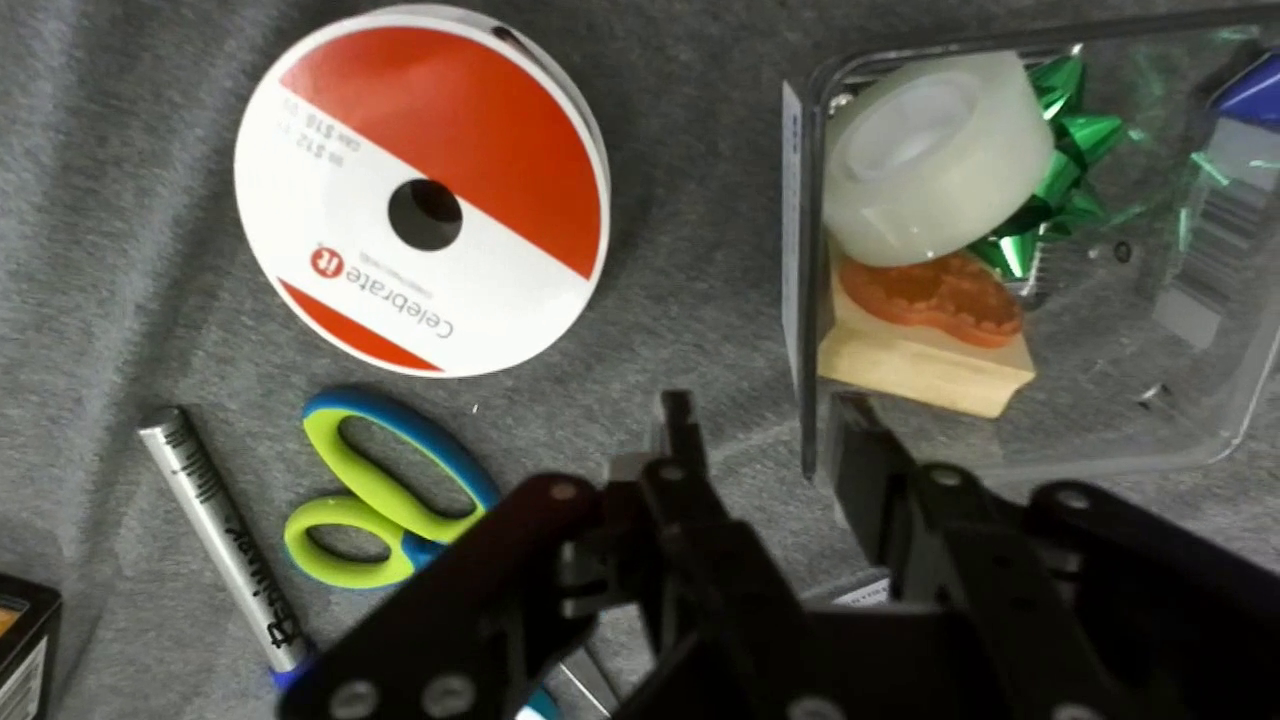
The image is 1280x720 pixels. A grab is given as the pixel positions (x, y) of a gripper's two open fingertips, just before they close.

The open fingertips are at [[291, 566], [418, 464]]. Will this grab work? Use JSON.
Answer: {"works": true}

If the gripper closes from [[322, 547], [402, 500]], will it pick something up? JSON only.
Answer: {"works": false, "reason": "too_narrow"}

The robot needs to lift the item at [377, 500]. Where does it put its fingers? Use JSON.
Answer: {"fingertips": [[262, 504], [477, 524]]}

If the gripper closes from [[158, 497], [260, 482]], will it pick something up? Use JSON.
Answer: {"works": true}

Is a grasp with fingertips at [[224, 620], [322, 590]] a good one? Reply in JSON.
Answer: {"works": true}

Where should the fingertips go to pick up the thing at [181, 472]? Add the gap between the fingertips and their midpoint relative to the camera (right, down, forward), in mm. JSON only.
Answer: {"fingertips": [[180, 517], [262, 505]], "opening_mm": 32, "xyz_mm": [-156, 55, 274]}

